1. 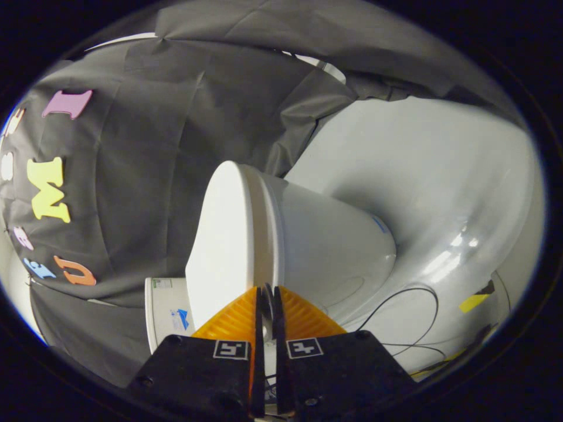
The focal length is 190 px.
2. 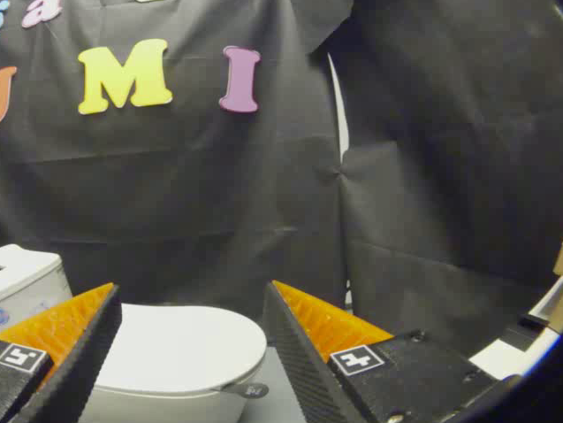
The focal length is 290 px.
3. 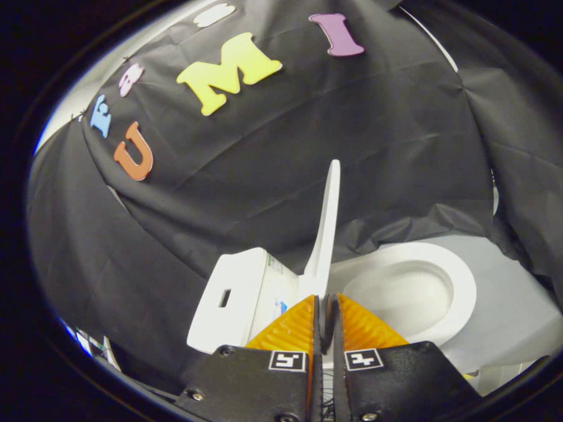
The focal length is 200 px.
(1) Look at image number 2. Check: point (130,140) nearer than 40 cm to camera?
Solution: nope
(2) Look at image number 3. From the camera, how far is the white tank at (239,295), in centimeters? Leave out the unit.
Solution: 43.5
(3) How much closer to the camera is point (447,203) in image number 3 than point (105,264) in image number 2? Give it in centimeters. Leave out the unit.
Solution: 26.2
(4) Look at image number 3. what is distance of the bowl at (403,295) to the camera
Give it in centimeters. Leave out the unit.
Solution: 45.6
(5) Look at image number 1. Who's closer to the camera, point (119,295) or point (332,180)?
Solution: point (332,180)
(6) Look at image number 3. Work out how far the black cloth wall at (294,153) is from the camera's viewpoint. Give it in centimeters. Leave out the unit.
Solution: 88.6
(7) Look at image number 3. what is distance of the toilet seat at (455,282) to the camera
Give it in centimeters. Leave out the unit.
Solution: 31.0
